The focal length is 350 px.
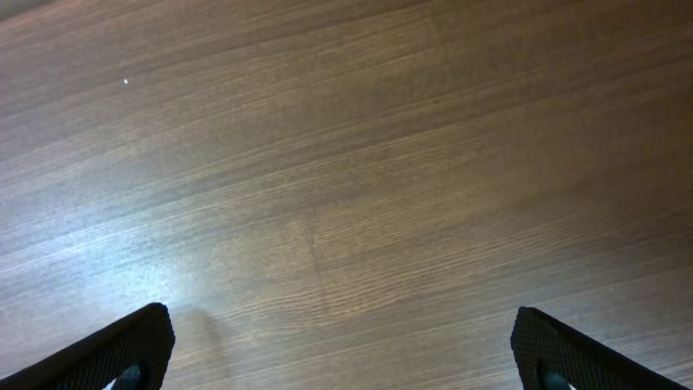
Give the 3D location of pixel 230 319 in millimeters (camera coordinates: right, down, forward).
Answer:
(-105, 116, 324)

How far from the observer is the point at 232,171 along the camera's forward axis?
0.332 m

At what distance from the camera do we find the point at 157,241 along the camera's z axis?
1.092ft

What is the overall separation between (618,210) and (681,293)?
0.086m

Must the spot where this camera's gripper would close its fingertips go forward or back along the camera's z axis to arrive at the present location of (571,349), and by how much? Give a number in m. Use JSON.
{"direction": "back", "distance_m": 0.024}

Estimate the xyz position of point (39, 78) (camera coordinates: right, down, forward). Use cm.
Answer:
(-30.6, -11.6, 35.1)

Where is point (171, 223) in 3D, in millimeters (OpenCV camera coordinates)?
(-164, 28, 333)

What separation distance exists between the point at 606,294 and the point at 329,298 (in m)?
0.244

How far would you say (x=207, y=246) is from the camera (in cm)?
33.0

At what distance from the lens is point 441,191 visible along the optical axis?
31.9 cm

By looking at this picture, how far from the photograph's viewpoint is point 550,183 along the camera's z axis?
31.3cm

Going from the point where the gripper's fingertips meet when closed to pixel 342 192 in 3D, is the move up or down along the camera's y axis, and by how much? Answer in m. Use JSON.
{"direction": "up", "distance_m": 0.036}

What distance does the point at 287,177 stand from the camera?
12.94 inches

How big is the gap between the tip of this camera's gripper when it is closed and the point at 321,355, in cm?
24.9

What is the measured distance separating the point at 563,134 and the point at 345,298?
0.809 feet

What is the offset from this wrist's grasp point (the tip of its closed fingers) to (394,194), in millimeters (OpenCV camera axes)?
(47, -34, 227)

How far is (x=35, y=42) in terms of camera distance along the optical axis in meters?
0.353

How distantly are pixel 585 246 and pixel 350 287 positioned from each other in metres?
0.212

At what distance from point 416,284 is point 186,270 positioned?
0.701 feet

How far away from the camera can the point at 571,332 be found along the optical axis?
0.075m

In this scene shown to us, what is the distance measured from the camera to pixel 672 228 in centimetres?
30.5

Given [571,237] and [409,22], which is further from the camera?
[409,22]

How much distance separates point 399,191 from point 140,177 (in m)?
0.248
